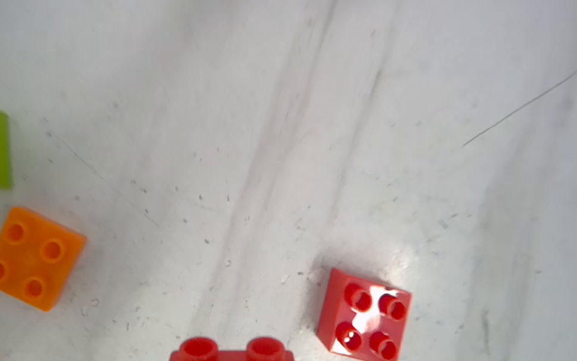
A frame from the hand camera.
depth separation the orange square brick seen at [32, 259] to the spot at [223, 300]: 2.6 centimetres
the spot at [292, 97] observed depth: 18.1 centimetres
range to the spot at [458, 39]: 19.9 centimetres
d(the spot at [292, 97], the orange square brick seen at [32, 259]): 12.5 centimetres
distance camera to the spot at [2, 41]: 15.2 centimetres
